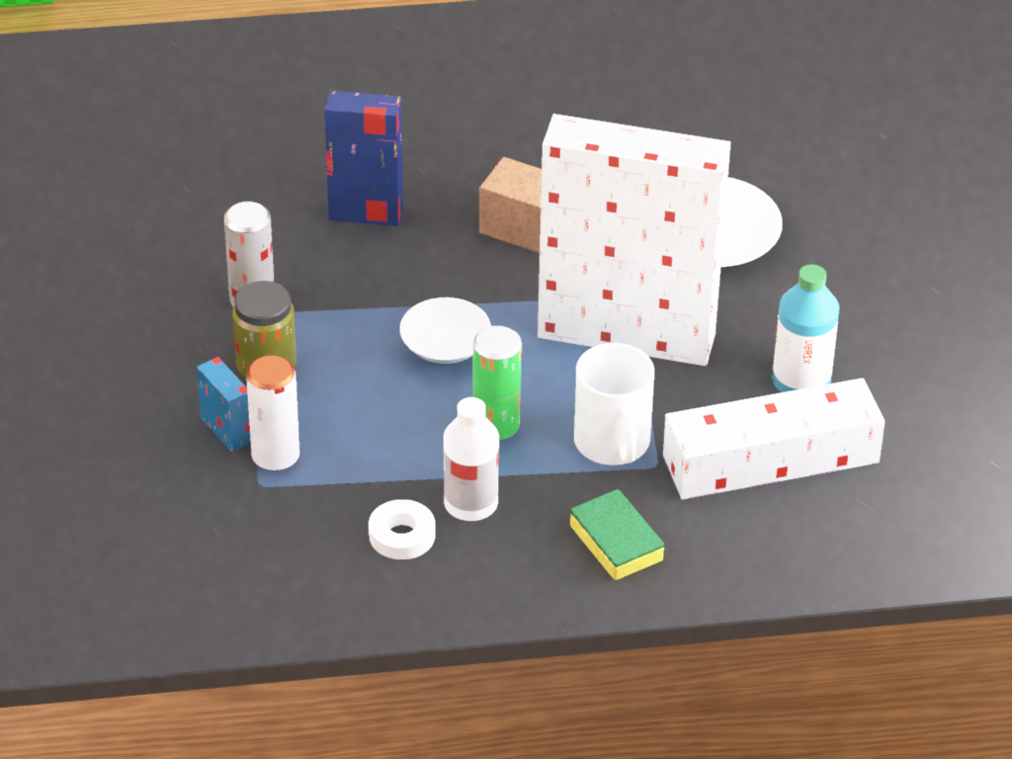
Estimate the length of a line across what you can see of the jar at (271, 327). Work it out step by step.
True size: about 6.7 cm
Endpoints: (234, 330), (294, 326)
Size in pixels = sqrt((294 - 234)^2 + (330 - 326)^2) = 60 px
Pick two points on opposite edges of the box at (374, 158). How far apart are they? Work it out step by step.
True size: about 9.1 cm
Endpoints: (326, 159), (401, 158)
Size in pixels = sqrt((401 - 326)^2 + (159 - 158)^2) = 75 px
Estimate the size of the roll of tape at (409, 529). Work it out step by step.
True size: about 7.0 cm
Endpoints: (370, 529), (434, 529)
Size in pixels = 434 - 370 = 64 px
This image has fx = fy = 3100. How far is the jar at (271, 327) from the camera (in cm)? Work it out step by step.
Distance = focal length * true size / size in pixels = 3100 * 6.7 / 60 = 346.2 cm
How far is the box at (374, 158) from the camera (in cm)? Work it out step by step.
Distance = focal length * true size / size in pixels = 3100 * 9.1 / 75 = 376.1 cm
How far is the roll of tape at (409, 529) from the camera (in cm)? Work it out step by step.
Distance = focal length * true size / size in pixels = 3100 * 7.0 / 64 = 339.1 cm
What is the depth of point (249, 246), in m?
3.552
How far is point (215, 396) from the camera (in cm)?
343.6
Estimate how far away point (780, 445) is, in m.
3.401
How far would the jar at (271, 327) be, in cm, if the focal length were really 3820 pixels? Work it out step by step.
Distance = focal length * true size / size in pixels = 3820 * 6.7 / 60 = 426.6 cm
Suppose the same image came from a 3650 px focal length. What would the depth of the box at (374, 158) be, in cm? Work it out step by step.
Distance = focal length * true size / size in pixels = 3650 * 9.1 / 75 = 442.9 cm
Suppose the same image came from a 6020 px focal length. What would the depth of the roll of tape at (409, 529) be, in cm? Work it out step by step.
Distance = focal length * true size / size in pixels = 6020 * 7.0 / 64 = 658.4 cm
